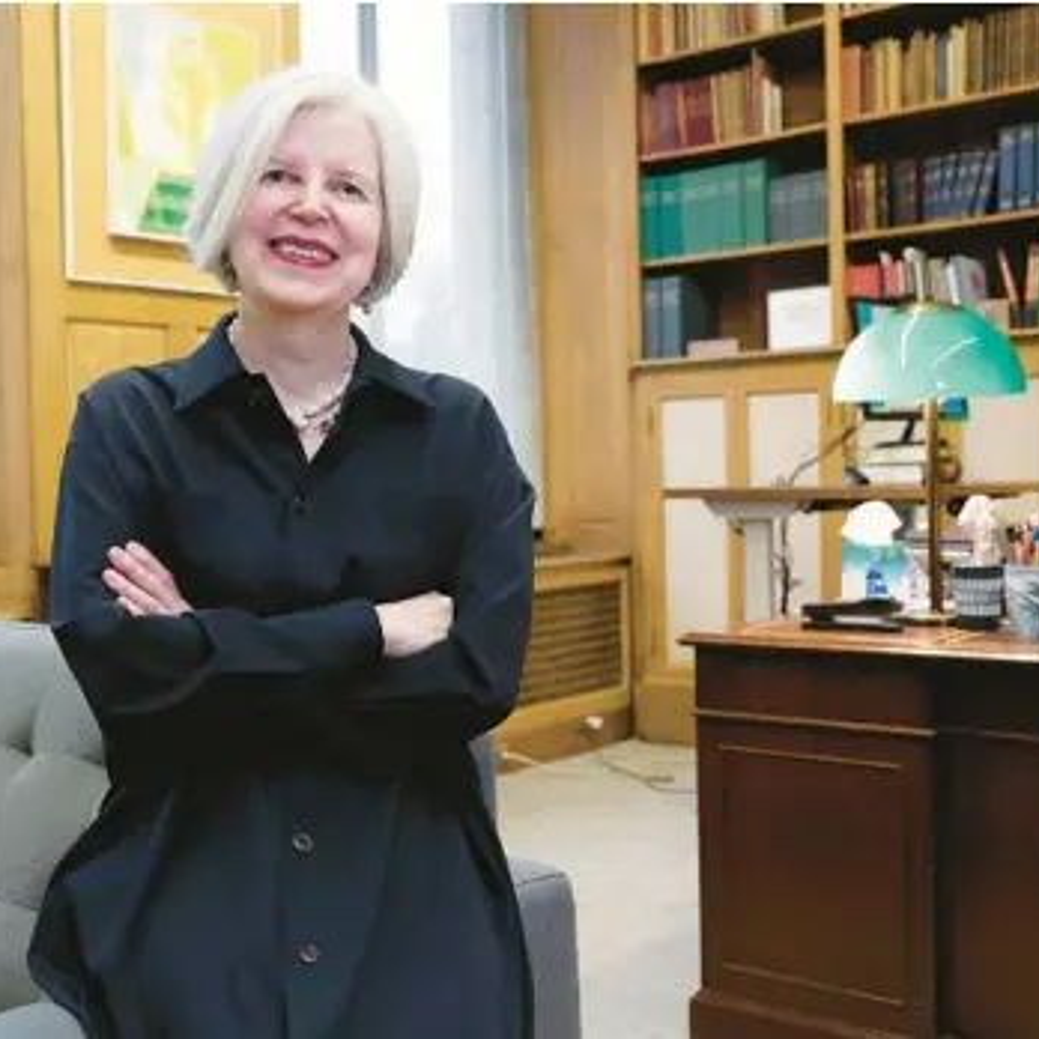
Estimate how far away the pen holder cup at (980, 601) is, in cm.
260.4
